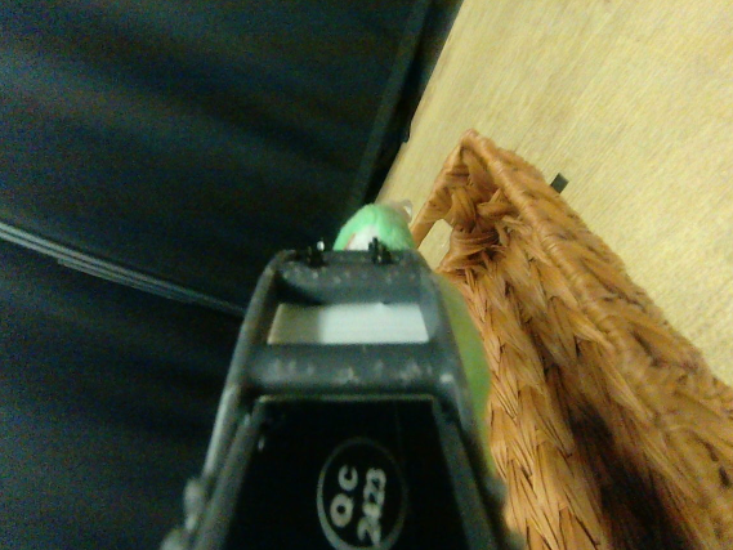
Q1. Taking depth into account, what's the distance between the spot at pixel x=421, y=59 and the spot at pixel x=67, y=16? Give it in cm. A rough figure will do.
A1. 35

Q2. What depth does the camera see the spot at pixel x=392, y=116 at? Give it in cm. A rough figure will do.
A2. 46

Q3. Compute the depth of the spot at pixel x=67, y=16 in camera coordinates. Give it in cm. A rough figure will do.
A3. 34

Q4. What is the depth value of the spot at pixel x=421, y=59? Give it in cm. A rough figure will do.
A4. 43

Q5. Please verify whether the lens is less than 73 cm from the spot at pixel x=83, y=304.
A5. Yes

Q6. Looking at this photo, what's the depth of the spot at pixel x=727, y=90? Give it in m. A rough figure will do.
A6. 0.17

